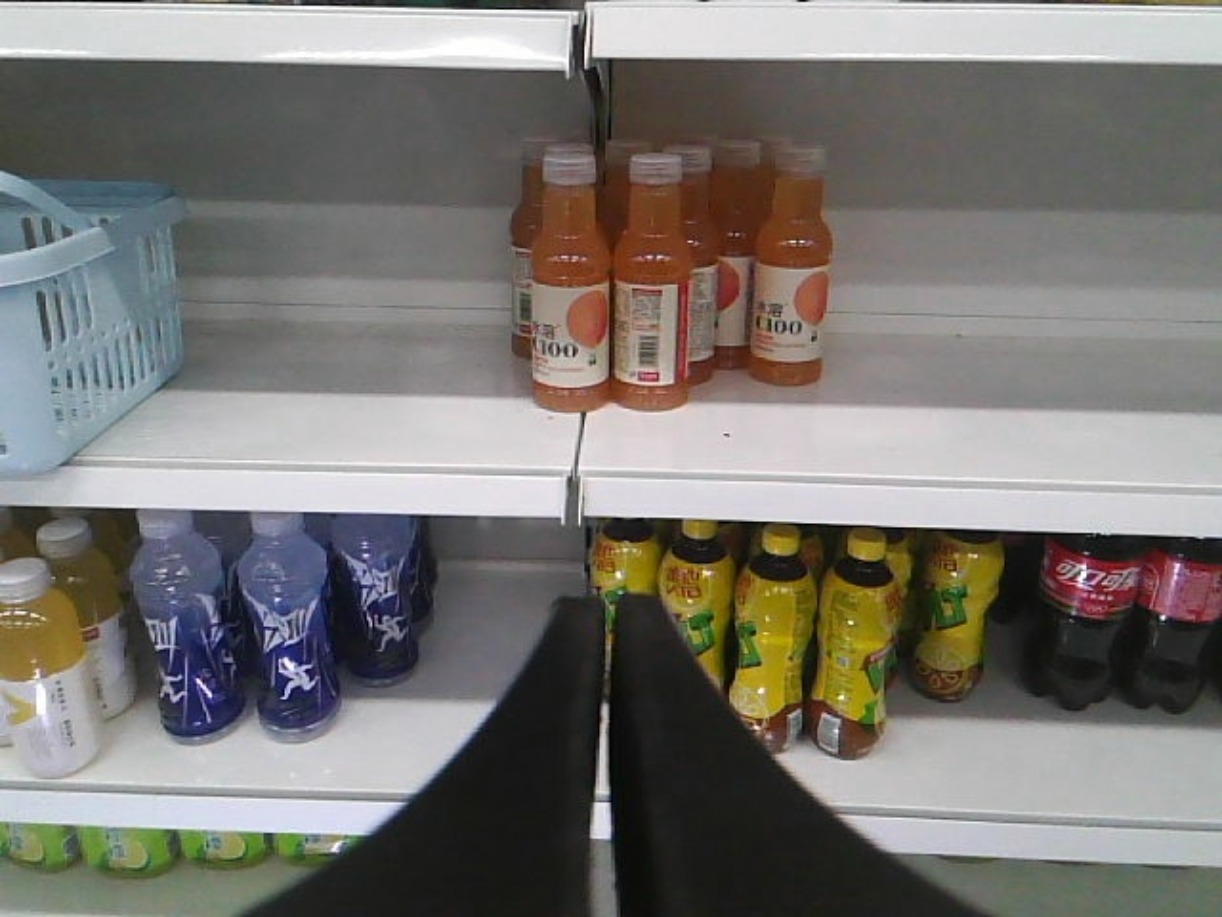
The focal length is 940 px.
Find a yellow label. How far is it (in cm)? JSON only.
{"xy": [774, 612], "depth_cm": 77.0}
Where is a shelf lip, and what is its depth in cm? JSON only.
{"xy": [631, 29], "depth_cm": 53.5}
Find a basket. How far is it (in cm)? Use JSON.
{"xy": [90, 323], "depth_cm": 66.9}
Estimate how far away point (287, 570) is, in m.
0.780
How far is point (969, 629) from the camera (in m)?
0.852
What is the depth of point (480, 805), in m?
0.072
